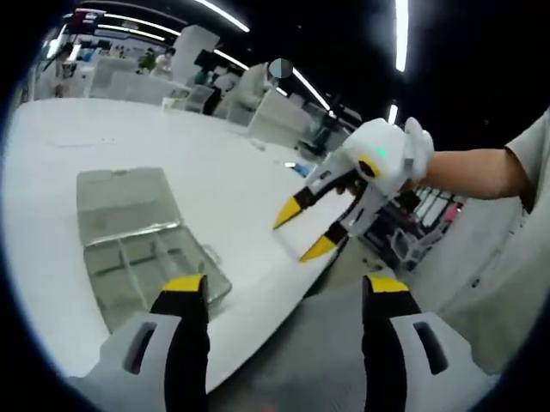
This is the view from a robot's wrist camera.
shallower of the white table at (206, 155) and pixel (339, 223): Pixel (339, 223)
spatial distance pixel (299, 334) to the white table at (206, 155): 0.594 m
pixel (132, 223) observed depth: 0.186 m
